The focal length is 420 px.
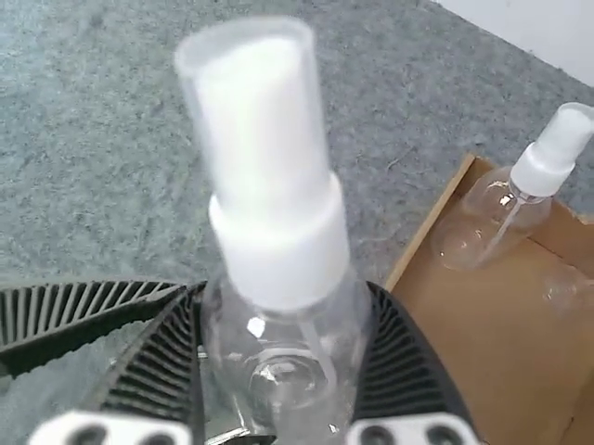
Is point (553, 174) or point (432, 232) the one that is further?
point (432, 232)

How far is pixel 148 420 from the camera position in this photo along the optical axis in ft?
0.261

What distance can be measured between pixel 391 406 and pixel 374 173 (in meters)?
0.351

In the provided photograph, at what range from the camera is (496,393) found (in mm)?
343

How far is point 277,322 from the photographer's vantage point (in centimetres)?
10.1

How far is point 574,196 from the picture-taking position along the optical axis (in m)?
0.437

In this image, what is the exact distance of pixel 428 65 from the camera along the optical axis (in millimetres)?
483

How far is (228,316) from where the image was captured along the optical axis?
0.108 metres

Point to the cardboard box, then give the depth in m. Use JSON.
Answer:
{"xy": [482, 305], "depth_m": 0.374}

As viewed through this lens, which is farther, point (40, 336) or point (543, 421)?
point (543, 421)

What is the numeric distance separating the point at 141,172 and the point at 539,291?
1.223ft

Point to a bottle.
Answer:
[268,231]

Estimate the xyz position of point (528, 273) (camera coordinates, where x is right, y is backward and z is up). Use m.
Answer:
(0.203, -0.382, -0.046)

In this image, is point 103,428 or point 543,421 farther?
point 543,421

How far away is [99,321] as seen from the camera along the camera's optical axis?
0.147 meters

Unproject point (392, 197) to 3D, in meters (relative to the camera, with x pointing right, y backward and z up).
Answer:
(0.086, -0.413, 0.025)

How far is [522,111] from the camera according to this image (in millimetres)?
464

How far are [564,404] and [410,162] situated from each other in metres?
0.249

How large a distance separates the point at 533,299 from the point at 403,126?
0.211 metres
